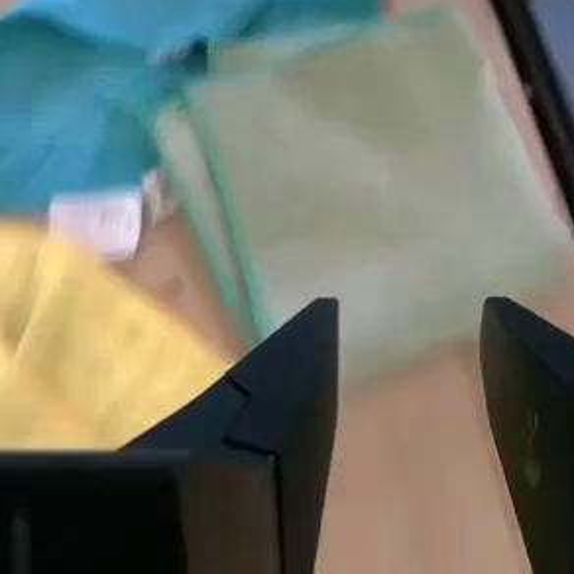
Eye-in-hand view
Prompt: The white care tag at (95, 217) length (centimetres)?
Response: 4.8

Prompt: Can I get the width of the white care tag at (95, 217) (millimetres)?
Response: 33

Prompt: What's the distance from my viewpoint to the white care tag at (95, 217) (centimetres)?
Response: 35.2

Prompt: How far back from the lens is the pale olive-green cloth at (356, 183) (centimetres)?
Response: 38.6

